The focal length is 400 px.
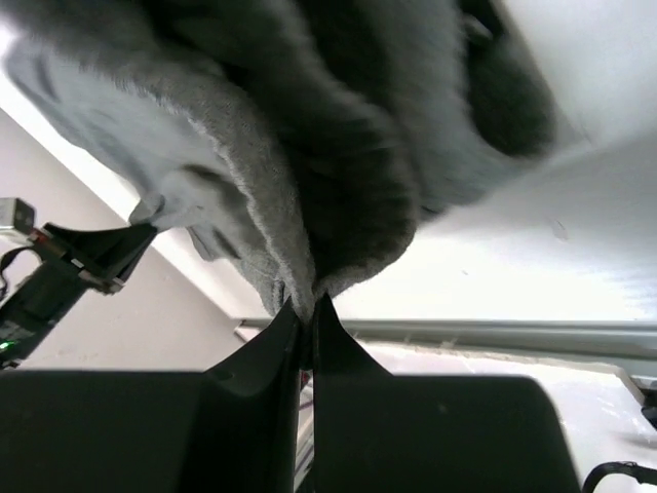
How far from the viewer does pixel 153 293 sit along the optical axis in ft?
2.835

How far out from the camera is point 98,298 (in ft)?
2.679

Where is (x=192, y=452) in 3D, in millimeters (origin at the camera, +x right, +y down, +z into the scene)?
(-11, 16, 32)

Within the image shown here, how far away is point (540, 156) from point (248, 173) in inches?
4.06

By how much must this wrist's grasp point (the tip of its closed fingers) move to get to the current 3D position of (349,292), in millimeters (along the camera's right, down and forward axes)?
(24, 18, 204)

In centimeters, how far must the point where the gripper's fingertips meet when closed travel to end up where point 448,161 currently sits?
7.4

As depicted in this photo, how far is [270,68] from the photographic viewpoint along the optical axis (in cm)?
16.4

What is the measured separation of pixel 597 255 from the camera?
16.3cm

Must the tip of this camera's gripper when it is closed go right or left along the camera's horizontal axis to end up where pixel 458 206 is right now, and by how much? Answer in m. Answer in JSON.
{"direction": "right", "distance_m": 0.067}

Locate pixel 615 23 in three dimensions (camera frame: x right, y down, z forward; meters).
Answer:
(0.076, -0.061, 0.106)

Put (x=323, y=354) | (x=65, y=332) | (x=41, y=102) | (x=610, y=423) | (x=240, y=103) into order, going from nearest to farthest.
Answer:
(x=323, y=354) < (x=240, y=103) < (x=610, y=423) < (x=41, y=102) < (x=65, y=332)

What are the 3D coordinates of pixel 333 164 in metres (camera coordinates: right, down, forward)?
(0.002, -0.039, 0.177)

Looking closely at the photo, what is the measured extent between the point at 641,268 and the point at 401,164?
0.334 feet

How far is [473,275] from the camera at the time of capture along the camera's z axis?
0.737 feet

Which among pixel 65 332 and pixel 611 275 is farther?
pixel 65 332

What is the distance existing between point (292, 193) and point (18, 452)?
120 millimetres

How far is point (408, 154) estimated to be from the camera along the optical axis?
15.9 centimetres

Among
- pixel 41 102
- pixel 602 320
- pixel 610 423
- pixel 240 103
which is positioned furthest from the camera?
pixel 41 102

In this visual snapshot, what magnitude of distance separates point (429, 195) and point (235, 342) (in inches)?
32.70

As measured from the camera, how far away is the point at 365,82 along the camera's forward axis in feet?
0.490

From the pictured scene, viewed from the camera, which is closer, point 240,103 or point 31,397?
point 31,397

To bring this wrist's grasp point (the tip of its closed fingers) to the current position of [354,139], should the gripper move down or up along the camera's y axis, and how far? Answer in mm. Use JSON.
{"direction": "up", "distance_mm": 63}

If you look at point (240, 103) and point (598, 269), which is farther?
point (598, 269)

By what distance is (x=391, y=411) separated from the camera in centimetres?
3.1

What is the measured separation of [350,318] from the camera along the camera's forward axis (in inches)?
15.80

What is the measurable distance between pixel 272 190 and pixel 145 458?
11.4 centimetres

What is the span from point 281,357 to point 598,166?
0.126 m
